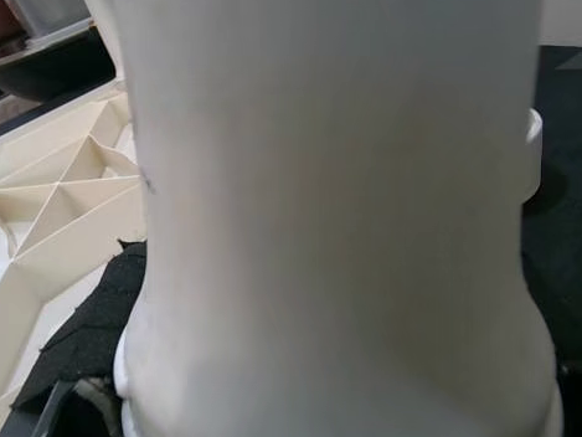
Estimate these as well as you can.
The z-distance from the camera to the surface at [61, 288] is 0.298 metres.
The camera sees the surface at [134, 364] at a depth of 0.065 metres.
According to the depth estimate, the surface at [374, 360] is 0.060 metres from the camera.
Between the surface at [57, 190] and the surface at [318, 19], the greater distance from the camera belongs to the surface at [57, 190].
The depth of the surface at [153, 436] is 0.062 metres.
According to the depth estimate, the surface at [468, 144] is 0.055 metres from the camera.
